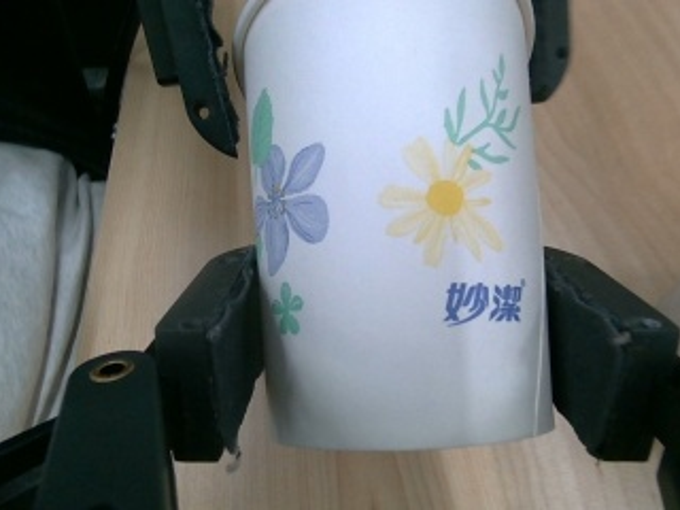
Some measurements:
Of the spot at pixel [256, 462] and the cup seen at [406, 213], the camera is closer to the cup seen at [406, 213].
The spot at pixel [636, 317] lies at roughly 66 millimetres from the camera.
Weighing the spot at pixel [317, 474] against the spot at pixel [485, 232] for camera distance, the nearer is the spot at pixel [485, 232].
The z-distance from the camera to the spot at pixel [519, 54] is 82 millimetres.
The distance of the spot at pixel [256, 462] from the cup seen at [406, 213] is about 144 millimetres.
